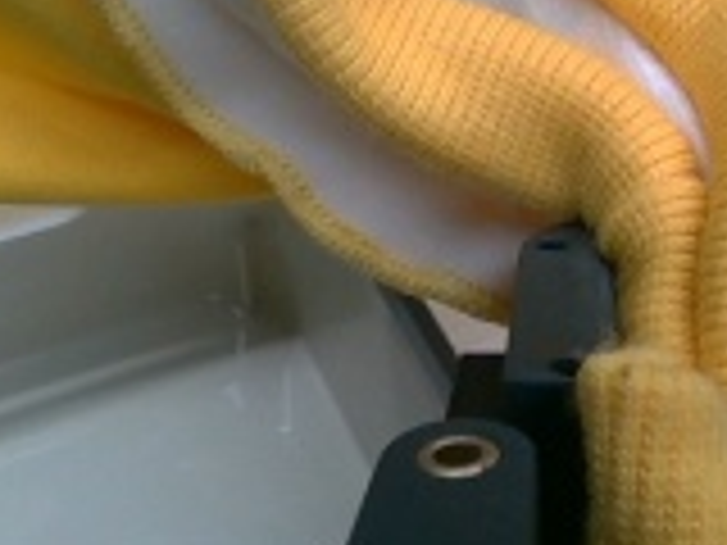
Prompt: Where along the depth axis is the spot at pixel (102, 320), counting from the camera (inches)?
Response: 12.5

Prompt: Where along the depth axis is the spot at pixel (274, 520), counting from the camera (inches)?
Response: 11.3

Prompt: Where along the depth axis is the spot at pixel (243, 129), counting from the camera (inches)?
Response: 4.4

Prompt: Where along the depth axis is the spot at pixel (274, 233), counting from the camera (inches)?
Response: 12.0

